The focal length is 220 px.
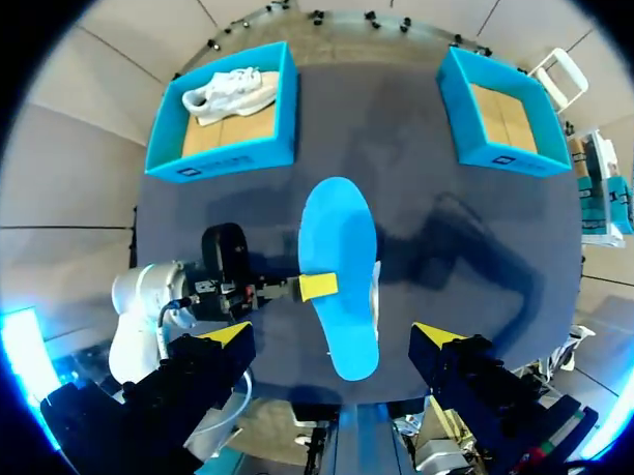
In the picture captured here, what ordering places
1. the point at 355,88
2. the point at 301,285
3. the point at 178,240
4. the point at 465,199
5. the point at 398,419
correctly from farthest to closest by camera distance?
the point at 398,419 > the point at 178,240 > the point at 355,88 > the point at 465,199 > the point at 301,285

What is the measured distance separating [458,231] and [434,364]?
1.552 ft

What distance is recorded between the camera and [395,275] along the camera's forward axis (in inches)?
18.28

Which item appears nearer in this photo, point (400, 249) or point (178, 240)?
point (400, 249)

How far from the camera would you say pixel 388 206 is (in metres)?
0.467

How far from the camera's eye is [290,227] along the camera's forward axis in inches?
19.58

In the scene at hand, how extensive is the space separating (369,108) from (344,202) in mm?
380

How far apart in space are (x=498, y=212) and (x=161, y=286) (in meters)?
0.718

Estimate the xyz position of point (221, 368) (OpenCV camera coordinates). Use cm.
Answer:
(-3.9, 5.1, 6.9)

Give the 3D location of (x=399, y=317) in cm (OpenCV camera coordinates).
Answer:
(19.2, 18.7, 46.1)

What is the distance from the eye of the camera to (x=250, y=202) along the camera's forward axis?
512 millimetres

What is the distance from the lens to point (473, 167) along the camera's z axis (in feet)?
1.422

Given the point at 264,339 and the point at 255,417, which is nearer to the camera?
the point at 264,339

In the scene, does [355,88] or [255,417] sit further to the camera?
[255,417]

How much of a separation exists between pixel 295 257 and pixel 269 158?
0.229m

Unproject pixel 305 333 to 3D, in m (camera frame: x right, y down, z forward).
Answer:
(-0.031, 0.232, 0.491)

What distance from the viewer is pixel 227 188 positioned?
521 mm

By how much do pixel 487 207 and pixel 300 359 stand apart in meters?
0.621

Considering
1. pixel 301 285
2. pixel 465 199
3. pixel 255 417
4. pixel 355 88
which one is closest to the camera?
pixel 301 285

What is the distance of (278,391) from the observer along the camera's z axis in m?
0.501

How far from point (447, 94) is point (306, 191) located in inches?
18.35

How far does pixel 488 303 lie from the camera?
42.6 cm

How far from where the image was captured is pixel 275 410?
4.229 ft
